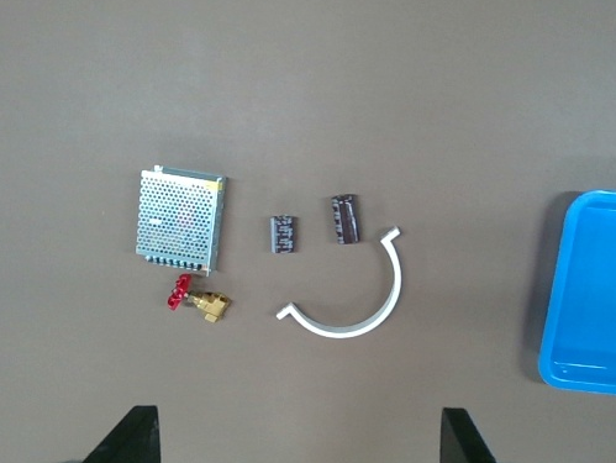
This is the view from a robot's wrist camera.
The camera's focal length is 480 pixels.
- What's the spatial distance between the spot at pixel 258,279 and the spot at pixel 79,251? I need it in inches.
- 10.0 inches
- What's the camera depth reading for the spot at pixel 258,279? I need it in inches.
- 26.0 inches
- If I'm looking through this camera, how far away is the spot at pixel 388,430? I need it in inches.
- 26.5 inches
- How far does the camera sit from the spot at pixel 79,251? I need it in inches.
- 26.8 inches
- Could you estimate how far the spot at pixel 1,366 is from the camera? I need it in inches.
- 28.3 inches
- The spot at pixel 500,35 is how far from the camera? I need it in inches.
- 23.0 inches
- Looking at this photo, what's the depth of the spot at pixel 583,131? I need it in inches.
- 23.2 inches
